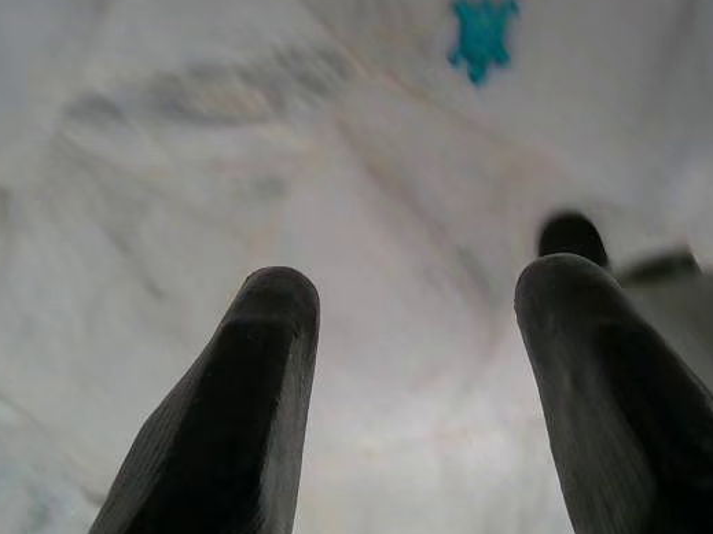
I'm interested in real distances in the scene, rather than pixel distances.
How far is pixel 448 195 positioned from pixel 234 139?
26.6 centimetres

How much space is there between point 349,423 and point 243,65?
0.45m

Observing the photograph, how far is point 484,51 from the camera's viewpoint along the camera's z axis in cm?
58.4

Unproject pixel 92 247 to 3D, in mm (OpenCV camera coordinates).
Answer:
(-348, -26, 756)

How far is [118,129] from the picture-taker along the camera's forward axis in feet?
2.40

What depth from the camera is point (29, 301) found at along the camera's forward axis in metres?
0.81

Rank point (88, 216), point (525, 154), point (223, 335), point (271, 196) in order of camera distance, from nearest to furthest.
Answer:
point (223, 335) → point (525, 154) → point (271, 196) → point (88, 216)

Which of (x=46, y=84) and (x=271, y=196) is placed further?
(x=46, y=84)

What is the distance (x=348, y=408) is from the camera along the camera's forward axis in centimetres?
68.2

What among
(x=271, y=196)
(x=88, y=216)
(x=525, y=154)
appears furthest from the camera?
(x=88, y=216)

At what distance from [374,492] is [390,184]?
0.38 m

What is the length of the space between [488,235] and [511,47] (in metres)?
0.20

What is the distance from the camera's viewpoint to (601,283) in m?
0.09

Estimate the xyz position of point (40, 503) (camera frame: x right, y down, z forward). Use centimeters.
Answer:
(-46.3, 34.7, 84.2)

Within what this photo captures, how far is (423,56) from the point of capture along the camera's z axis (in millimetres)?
612

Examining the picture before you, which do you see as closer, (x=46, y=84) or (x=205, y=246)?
(x=205, y=246)

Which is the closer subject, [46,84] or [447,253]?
[447,253]

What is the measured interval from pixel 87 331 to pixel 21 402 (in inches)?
6.80

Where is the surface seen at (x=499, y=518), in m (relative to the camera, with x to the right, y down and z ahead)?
(0.170, 0.298, 0.653)

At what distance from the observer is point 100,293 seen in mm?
760

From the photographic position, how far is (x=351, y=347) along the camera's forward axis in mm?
672

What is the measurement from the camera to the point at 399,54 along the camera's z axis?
0.62 metres

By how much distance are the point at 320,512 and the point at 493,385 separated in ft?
0.91
